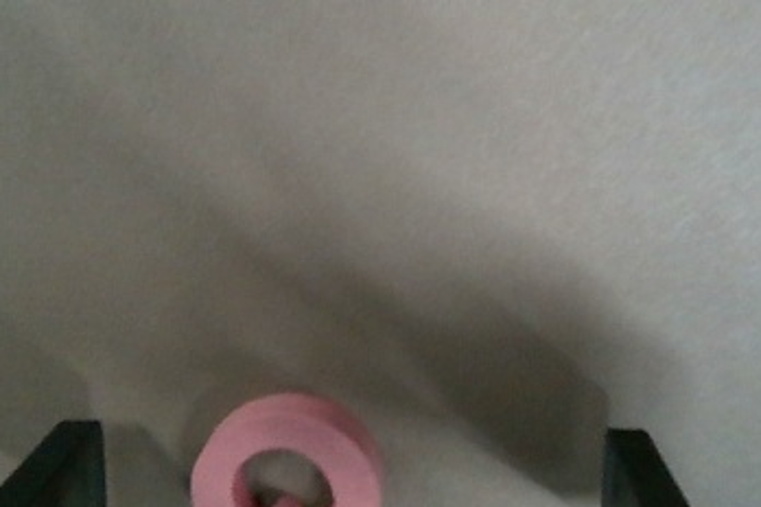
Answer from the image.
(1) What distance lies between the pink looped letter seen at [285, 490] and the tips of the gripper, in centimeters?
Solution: 1.6
